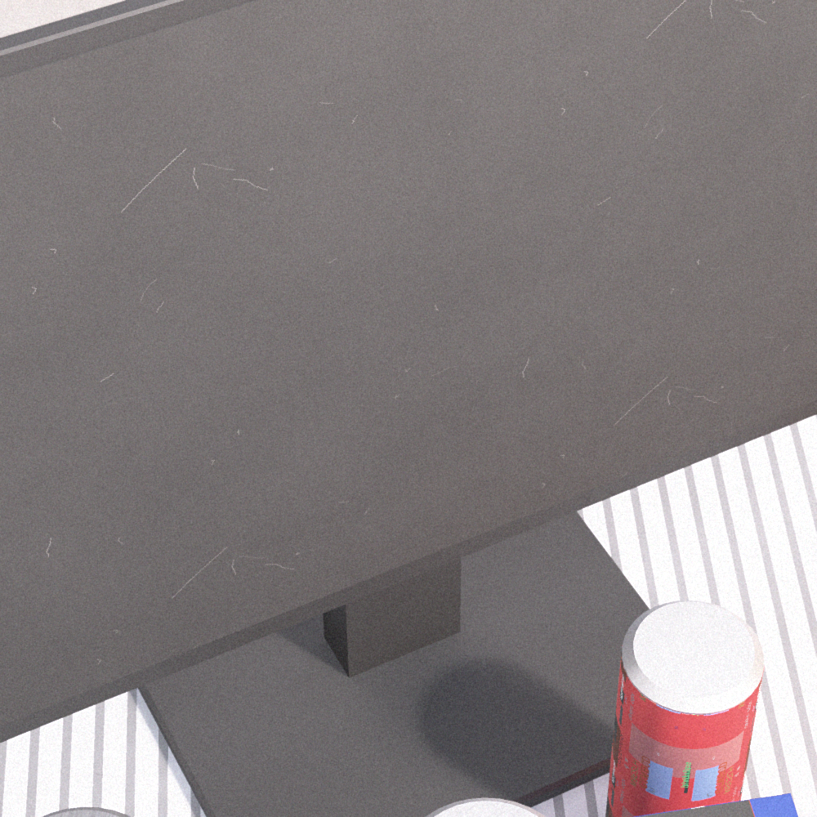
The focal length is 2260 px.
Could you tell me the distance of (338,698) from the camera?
98.1 centimetres

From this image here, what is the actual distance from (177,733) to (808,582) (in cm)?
29.6

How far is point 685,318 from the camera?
35.98 inches

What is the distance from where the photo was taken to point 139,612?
0.87 m

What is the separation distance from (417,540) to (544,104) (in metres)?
0.21

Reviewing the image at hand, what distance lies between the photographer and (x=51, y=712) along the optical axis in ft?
2.92

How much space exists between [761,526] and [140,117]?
453 mm

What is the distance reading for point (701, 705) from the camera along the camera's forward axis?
827mm

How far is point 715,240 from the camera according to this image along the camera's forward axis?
0.89 metres

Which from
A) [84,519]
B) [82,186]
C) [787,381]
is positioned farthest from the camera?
[787,381]

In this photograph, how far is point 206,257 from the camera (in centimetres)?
76.6

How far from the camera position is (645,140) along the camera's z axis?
0.83m

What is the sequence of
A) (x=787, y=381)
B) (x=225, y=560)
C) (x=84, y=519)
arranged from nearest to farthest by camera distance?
1. (x=84, y=519)
2. (x=225, y=560)
3. (x=787, y=381)

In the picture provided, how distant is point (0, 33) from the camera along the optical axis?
2333 mm

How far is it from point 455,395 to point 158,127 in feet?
0.67

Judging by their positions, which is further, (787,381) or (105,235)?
(787,381)

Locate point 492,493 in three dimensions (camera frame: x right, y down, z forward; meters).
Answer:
(0.034, 0.035, 0.931)

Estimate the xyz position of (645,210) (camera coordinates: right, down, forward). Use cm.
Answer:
(9.0, -7.5, 85.8)

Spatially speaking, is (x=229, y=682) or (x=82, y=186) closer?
(x=82, y=186)

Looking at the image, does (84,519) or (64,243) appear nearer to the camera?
(64,243)

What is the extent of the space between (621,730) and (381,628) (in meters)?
0.15

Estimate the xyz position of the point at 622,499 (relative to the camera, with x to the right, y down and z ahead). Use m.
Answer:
(0.101, 0.043, 1.072)
